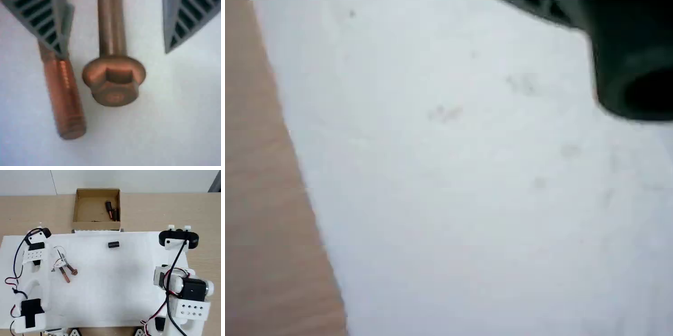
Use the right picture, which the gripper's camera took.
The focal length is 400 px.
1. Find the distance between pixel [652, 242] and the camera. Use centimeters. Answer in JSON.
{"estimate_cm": 24.4}
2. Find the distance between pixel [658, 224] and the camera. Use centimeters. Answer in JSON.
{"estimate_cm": 24.3}
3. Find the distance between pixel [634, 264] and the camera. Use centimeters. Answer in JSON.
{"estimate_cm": 24.7}
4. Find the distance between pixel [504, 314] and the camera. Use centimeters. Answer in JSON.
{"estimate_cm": 25.7}
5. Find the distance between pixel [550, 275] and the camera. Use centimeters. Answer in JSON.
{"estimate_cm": 25.2}
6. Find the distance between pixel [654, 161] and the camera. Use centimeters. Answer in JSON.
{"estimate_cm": 24.0}
